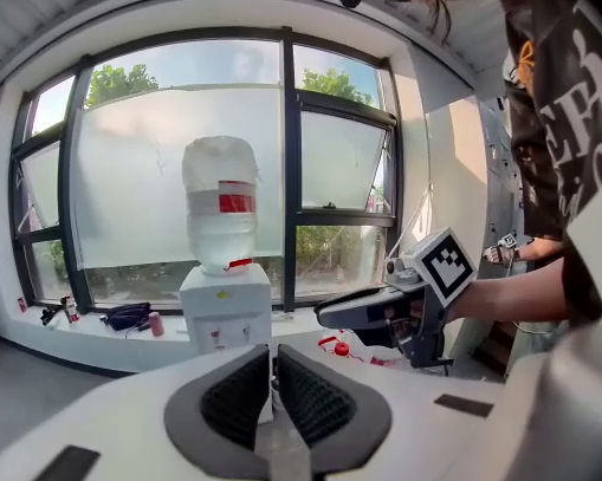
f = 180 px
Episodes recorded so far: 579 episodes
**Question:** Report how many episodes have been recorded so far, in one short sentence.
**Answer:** So far, 579 episodes have been recorded.

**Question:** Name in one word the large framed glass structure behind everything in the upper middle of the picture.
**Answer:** Window

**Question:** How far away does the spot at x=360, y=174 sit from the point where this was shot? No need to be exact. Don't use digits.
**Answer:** One hundred thirty-six centimetres.

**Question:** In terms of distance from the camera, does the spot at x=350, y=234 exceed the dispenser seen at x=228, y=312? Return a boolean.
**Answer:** True

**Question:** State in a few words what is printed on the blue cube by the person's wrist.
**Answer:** The cube is white, with a black-and-white marker

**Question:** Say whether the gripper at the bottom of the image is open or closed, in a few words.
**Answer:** Closed or nearly closed

